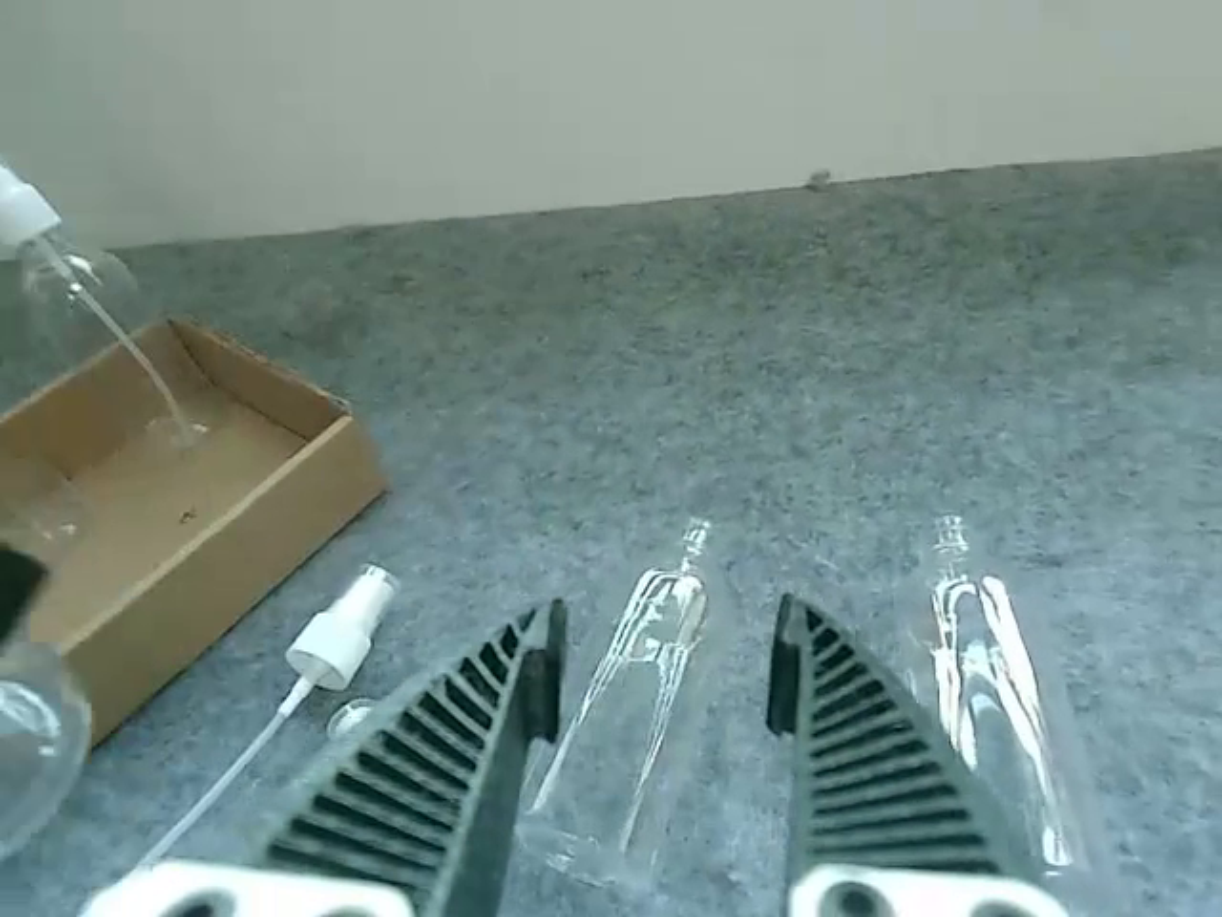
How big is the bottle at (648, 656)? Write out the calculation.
Physical size ≈ 12.5 cm
Opposite edges: (573, 875), (696, 519)
Apparent size = √((696 - 573)² + (875 - 519)²) = 377 px
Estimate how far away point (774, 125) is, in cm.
43.8
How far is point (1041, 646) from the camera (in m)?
0.26
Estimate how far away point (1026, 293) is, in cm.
36.6
